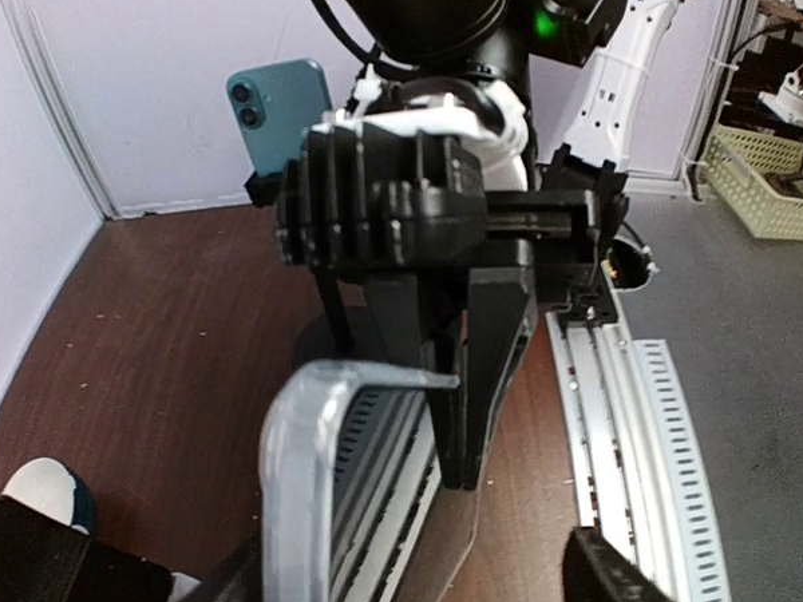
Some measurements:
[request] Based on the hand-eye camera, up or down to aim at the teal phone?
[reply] up
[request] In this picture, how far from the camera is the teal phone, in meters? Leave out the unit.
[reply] 0.257
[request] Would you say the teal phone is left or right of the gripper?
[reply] left
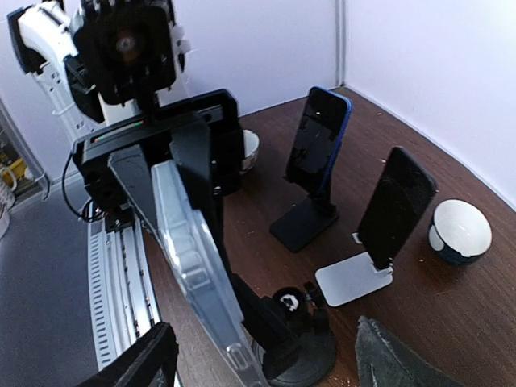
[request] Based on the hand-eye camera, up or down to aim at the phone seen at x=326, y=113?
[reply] up
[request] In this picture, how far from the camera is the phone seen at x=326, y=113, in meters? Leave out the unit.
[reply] 0.345
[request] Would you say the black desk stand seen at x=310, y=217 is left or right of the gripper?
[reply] right
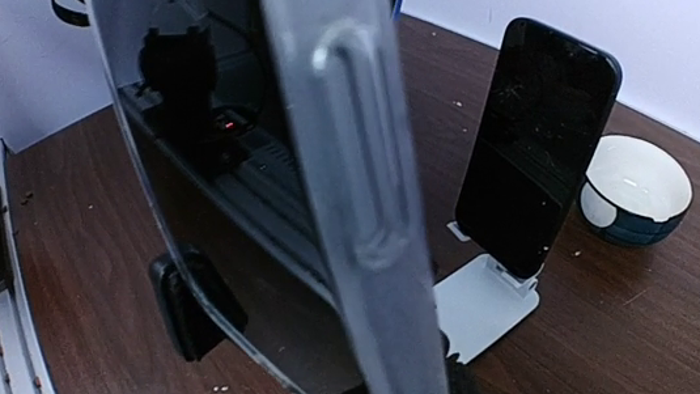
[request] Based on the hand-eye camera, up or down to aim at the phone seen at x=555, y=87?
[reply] up
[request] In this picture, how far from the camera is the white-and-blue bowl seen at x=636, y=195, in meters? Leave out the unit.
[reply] 0.393
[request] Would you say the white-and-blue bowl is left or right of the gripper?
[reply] right
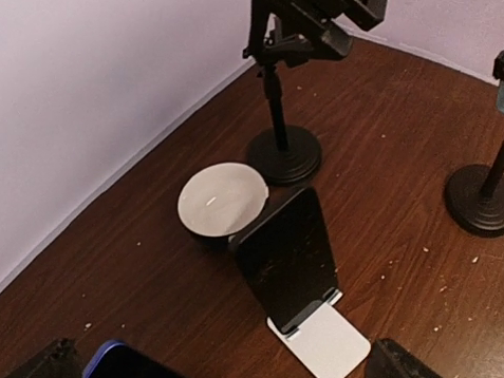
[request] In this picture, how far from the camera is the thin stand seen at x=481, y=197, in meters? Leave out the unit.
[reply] 0.378
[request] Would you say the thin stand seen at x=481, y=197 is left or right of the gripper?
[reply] right
